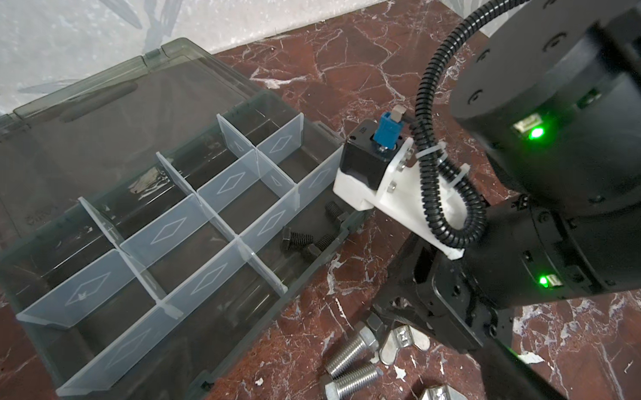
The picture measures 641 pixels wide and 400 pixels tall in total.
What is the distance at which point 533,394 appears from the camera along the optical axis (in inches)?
2.69

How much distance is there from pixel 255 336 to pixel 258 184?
0.555ft

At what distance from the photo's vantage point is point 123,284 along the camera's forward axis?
286mm

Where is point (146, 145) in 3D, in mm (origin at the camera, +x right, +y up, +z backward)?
(-215, 64, -373)

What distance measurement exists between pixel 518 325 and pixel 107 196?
16.93 inches

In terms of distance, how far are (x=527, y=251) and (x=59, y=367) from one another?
12.35 inches

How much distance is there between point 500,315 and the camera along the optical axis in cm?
16.8

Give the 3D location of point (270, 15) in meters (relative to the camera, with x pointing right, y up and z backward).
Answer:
(-0.087, 0.307, -0.513)

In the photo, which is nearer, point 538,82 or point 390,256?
point 538,82

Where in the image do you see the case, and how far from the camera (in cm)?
(239, 319), 28.3 cm

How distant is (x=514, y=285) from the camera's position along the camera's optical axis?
148 mm

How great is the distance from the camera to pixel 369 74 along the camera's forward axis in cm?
46.8

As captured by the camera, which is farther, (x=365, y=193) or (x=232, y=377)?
(x=232, y=377)

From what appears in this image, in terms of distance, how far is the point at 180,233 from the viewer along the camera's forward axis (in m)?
0.303

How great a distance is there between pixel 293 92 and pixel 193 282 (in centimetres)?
29.4

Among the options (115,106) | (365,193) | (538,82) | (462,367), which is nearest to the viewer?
(538,82)

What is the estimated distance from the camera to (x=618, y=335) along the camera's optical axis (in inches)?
11.46

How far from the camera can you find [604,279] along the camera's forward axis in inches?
4.74
